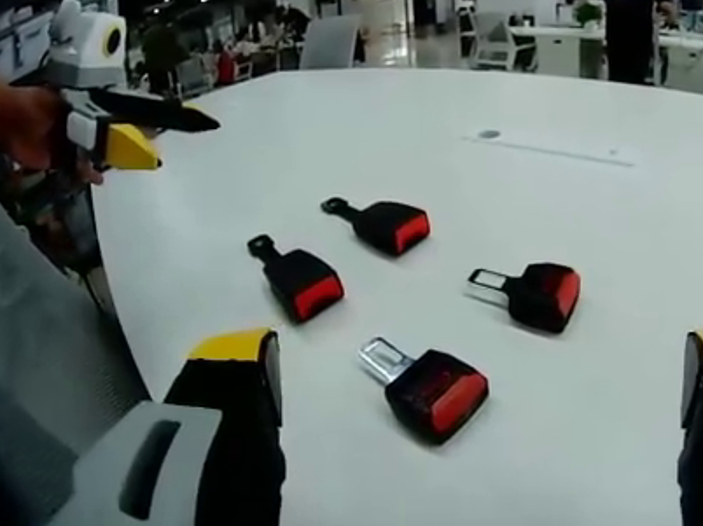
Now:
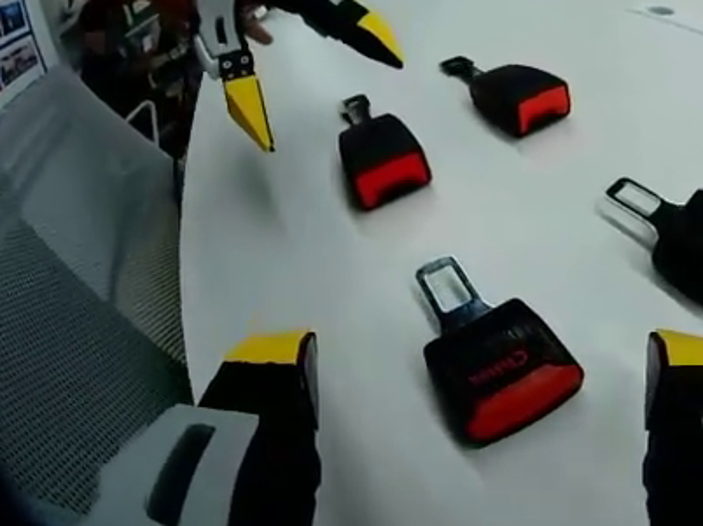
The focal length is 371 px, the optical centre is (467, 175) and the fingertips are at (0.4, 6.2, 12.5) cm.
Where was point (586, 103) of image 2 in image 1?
[440, 223]
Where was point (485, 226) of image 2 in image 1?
[392, 317]
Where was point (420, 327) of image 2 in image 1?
[371, 384]
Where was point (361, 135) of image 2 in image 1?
[282, 267]
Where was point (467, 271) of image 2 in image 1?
[393, 343]
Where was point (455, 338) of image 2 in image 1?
[401, 378]
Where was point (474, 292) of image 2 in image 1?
[402, 354]
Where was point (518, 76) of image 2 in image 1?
[389, 210]
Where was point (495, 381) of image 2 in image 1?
[437, 391]
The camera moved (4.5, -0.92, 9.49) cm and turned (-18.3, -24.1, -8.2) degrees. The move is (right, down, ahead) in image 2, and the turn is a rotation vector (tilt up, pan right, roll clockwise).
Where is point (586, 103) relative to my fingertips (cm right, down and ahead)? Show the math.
Match in image 1: (440, 223)
Lens distortion: too large to triangulate
Estimated depth ≈ 28.4 cm
Right of the camera ≈ 9.6 cm
Down from the camera ≈ -5.8 cm
From the fingertips = (right, down, depth) − fingertips = (9.6, -5.8, 28.4) − (0.4, 6.2, 12.5) = (9.2, -12.0, 15.9) cm
Between the fingers? no
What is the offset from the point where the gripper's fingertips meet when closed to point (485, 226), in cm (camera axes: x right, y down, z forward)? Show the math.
Match in image 1: (392, 317)
Lens distortion: too large to triangulate
Estimated depth ≈ 20.7 cm
Right of the camera = (x − centre x) × depth ÷ focal length = (485 − 467) × 20.7 ÷ 371 = 1.0 cm
Down from the camera = (y − centre y) × depth ÷ focal length = (226 − 175) × 20.7 ÷ 371 = 2.8 cm
From the fingertips = (right, down, depth) − fingertips = (1.0, 2.8, 20.7) − (0.4, 6.2, 12.5) = (0.6, -3.4, 8.2) cm
Between the fingers? no
